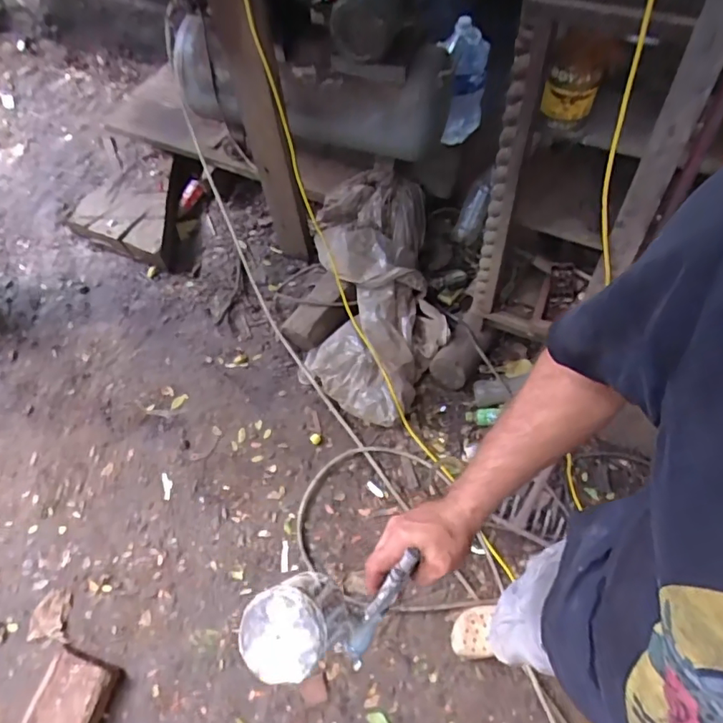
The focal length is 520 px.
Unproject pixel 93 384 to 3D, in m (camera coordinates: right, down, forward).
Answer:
(-0.913, 0.079, 1.761)

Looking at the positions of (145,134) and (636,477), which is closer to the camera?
(636,477)

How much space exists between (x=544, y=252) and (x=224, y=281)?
113.0 cm

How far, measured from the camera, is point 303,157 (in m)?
1.771

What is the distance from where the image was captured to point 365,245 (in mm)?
1629

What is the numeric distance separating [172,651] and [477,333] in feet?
4.017

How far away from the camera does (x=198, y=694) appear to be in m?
1.297

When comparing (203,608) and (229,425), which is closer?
(203,608)

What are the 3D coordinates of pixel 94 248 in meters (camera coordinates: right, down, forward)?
(-1.064, -0.449, 2.058)

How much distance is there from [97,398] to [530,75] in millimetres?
1583

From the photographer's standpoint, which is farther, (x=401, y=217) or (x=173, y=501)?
(x=401, y=217)

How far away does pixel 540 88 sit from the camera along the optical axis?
95.4cm

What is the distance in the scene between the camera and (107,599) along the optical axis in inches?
55.84

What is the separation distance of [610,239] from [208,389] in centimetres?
128.8

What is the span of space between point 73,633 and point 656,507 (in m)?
1.554

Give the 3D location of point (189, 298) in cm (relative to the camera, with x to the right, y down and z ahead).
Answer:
(-63.3, -23.3, 190.1)

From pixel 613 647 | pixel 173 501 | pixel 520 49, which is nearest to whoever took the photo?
pixel 613 647

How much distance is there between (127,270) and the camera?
199.6 centimetres

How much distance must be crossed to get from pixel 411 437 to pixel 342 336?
375 millimetres

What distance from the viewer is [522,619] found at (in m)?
0.740

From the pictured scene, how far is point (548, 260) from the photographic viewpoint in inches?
57.12

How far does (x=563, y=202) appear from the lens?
4.031 feet

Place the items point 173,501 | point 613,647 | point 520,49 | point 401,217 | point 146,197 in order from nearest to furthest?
1. point 613,647
2. point 520,49
3. point 173,501
4. point 401,217
5. point 146,197
